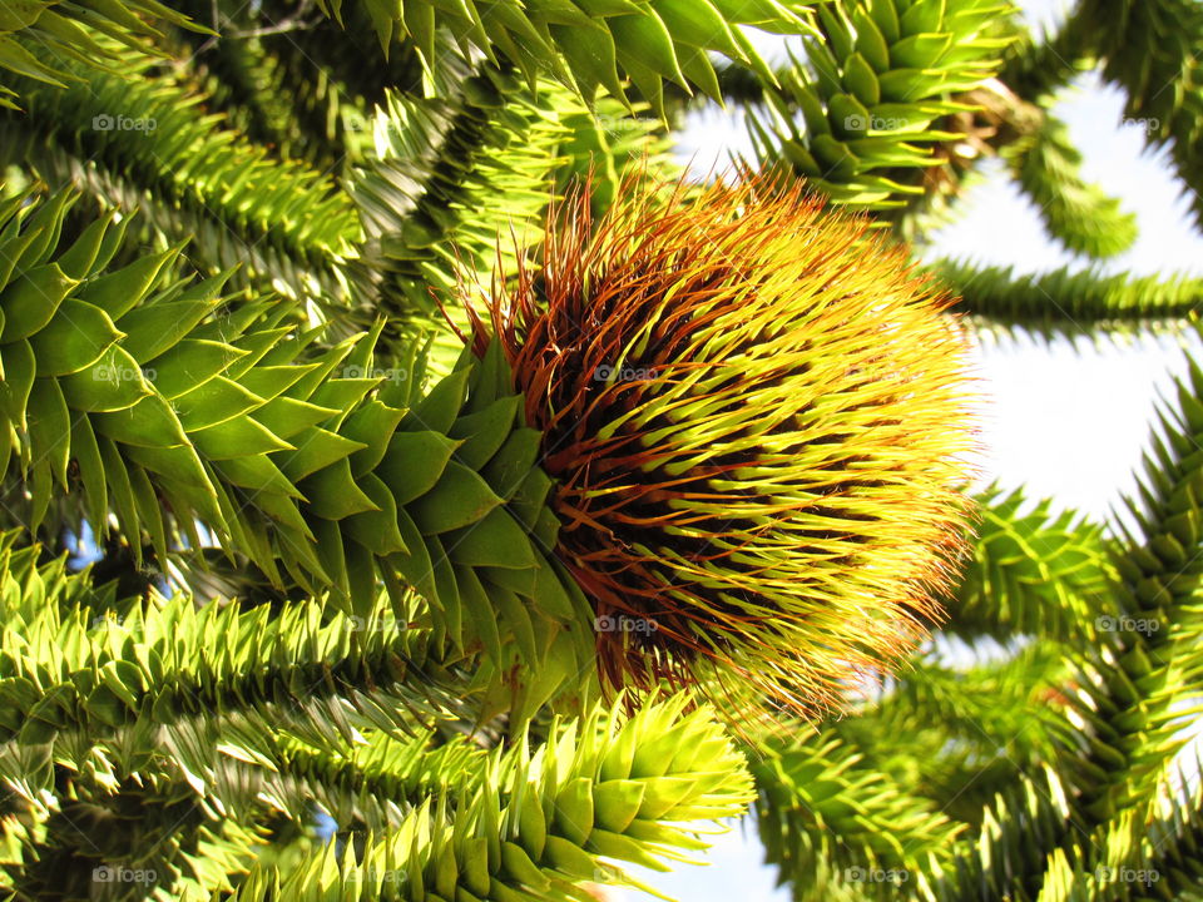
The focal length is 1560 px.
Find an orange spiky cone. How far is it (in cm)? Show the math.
Pixel: (741, 436)
Edges: (632, 184), (846, 684)
Size in the image = √((846 − 632)² + (684 − 184)²) = 544 px
Actual size ≈ 14.0 cm
Depth = focal length × actual size / size in the image = 1560 × 14.0 / 544 = 40.1 cm
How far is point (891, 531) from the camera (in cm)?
40.0
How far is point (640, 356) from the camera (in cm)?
39.9
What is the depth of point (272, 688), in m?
0.451
